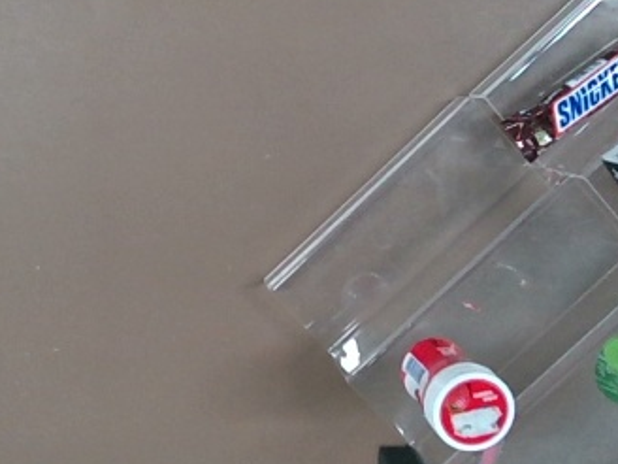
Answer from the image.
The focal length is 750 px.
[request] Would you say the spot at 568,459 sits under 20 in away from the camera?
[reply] Nope
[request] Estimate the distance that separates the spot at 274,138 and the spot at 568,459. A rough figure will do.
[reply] Approximately 13 in
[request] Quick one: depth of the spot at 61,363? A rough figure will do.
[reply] Approximately 24 in
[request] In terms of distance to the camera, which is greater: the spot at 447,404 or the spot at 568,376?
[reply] The spot at 568,376
